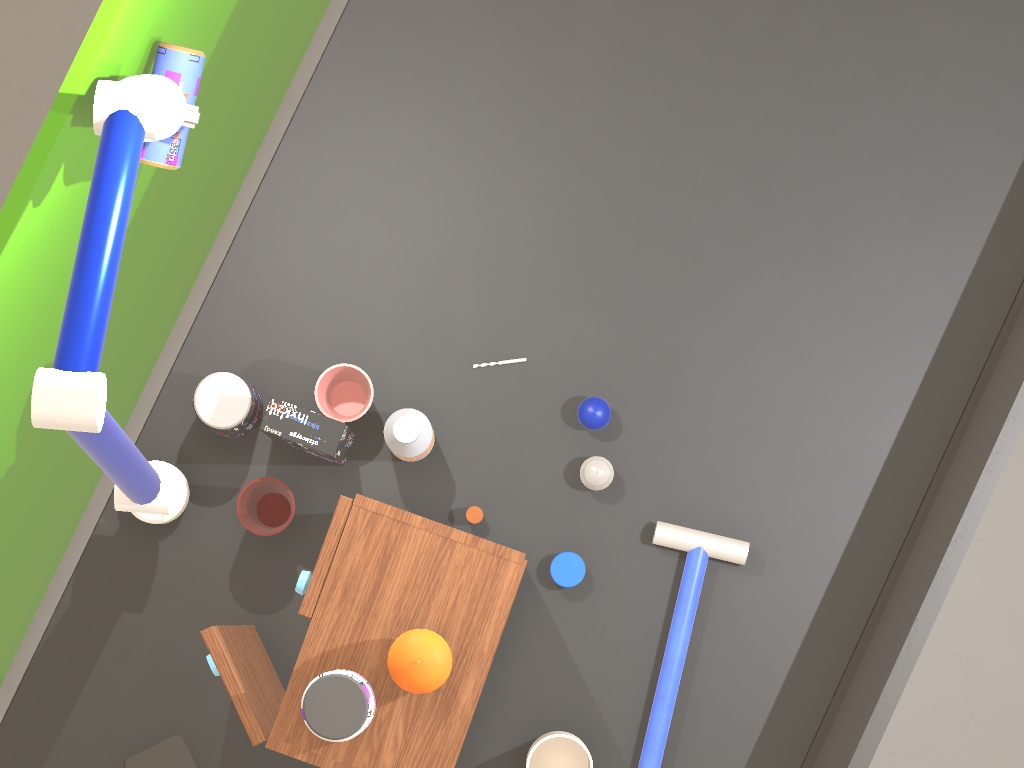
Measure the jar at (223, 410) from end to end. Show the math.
Physical size ~ 6.7 cm
Edge pixels: (210, 428), (246, 380)
Size in pixels = sqrt((246 - 210)**2 + (428 - 380)**2) = 60 px
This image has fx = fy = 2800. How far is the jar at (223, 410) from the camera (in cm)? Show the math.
Depth = focal length * physical size / size in pixels = 2800 * 6.7 / 60 = 312.7 cm
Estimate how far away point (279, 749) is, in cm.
279.7
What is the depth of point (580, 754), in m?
3.25
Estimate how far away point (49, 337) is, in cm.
327.0
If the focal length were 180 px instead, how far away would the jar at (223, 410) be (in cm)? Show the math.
Depth = focal length * physical size / size in pixels = 180 * 6.7 / 60 = 20.1 cm
